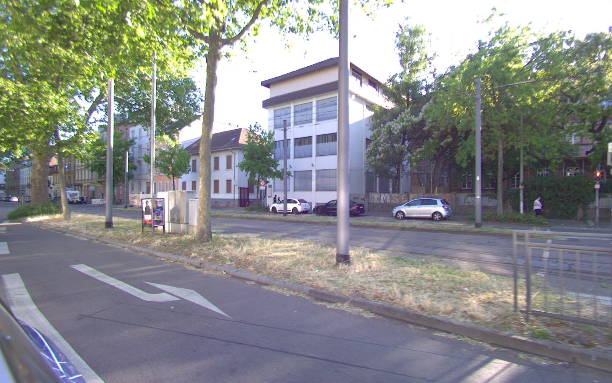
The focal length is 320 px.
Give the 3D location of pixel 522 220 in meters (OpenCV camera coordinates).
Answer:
(13.31, 1.75, 19.17)

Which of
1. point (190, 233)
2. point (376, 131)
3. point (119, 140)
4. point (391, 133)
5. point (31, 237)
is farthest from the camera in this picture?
point (119, 140)

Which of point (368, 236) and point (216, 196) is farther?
point (216, 196)

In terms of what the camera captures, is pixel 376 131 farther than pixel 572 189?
Yes

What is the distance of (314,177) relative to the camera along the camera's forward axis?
3469cm

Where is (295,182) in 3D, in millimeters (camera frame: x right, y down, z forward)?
(-682, -850, 36553)

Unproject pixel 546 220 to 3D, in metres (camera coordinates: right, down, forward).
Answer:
(14.41, 1.69, 18.69)

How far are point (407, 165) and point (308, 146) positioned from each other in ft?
37.0

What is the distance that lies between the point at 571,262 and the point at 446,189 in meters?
36.5

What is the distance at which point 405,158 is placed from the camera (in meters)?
26.3

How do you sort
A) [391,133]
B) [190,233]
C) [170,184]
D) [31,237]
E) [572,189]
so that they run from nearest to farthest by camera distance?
1. [190,233]
2. [31,237]
3. [572,189]
4. [391,133]
5. [170,184]

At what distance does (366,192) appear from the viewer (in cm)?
3597

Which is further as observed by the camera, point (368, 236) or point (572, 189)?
point (572, 189)

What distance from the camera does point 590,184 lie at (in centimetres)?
2077

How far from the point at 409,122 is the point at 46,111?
23.4m

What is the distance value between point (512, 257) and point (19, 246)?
14.2m

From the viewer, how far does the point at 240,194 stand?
43.1m

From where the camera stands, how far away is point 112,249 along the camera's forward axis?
29.0ft

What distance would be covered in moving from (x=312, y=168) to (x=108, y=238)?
2599 cm

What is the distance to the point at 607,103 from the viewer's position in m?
17.1

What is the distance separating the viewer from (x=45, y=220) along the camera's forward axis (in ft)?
60.5

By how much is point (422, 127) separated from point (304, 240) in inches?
891

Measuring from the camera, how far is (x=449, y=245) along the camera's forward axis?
10.2 metres
